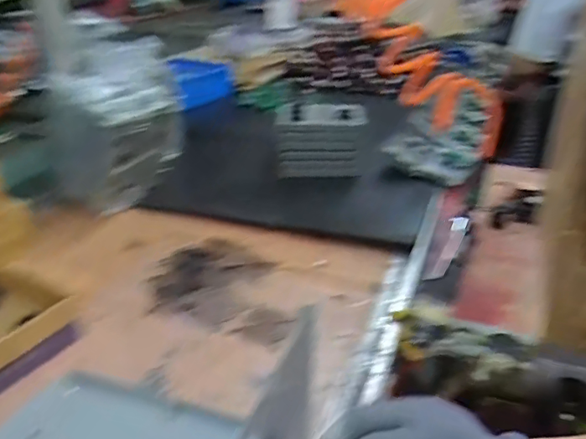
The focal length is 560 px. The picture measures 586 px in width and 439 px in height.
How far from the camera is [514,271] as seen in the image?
81.7cm

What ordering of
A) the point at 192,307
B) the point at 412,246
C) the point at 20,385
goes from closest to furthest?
1. the point at 20,385
2. the point at 192,307
3. the point at 412,246

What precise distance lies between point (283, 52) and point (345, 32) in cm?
17.4

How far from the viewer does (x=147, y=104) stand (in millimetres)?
842

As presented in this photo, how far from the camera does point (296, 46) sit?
1.468 m

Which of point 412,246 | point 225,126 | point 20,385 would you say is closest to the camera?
point 20,385

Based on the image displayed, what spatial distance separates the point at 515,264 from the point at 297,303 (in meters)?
0.344

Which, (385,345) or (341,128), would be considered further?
(341,128)

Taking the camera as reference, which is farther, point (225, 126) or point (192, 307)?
point (225, 126)

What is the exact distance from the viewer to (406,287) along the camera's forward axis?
0.741m

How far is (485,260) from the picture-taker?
81.1 centimetres

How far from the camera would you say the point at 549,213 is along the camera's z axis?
922 millimetres

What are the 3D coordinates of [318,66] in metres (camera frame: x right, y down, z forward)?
(0.065, -0.380, 1.383)

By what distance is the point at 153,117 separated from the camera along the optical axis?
2.800 feet

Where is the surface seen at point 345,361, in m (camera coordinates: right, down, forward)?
(0.059, 0.160, 0.625)

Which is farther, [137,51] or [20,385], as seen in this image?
[137,51]

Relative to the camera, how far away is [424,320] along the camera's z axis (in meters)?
0.648

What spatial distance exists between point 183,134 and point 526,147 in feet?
3.748

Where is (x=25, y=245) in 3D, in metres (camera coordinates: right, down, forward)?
(-0.386, 0.037, 0.803)

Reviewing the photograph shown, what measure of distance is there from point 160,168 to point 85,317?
1.380ft

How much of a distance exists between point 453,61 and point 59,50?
1027 millimetres

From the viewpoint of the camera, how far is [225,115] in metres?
1.086

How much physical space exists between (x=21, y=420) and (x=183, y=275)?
0.956ft
